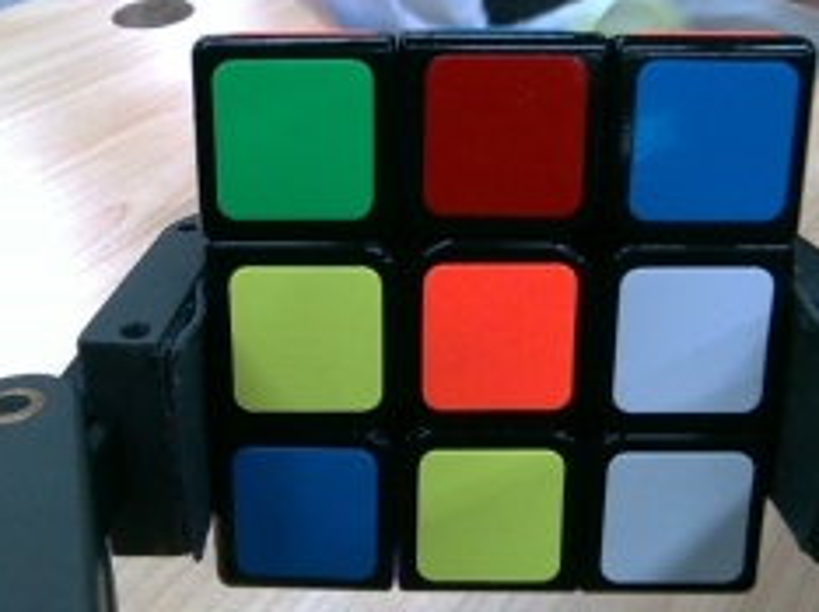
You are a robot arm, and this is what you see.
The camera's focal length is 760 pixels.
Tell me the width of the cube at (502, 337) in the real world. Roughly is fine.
6cm
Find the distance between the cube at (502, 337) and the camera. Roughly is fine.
8cm
